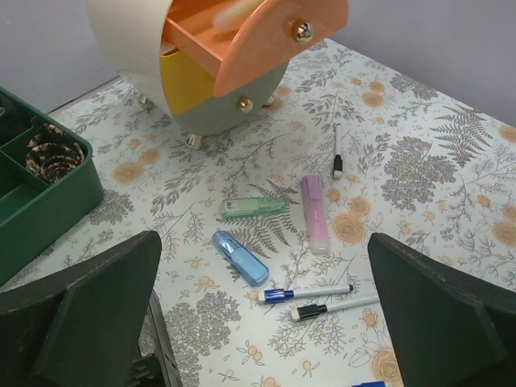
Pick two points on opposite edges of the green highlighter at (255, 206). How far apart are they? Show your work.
True size ≈ 8.8 cm
Edge pixels: (220, 209), (286, 205)
Apparent size = √((286 - 220)² + (209 - 205)²) = 66 px
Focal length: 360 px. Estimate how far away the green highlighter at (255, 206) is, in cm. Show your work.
Distance = focal length · true size / apparent size = 360 · 8.8 / 66 = 48.0 cm
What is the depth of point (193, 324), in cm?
38.8
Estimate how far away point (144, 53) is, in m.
0.403
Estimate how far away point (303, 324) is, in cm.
39.5
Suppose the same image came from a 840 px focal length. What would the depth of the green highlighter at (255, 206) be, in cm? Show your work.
Distance = focal length · true size / apparent size = 840 · 8.8 / 66 = 112.0 cm
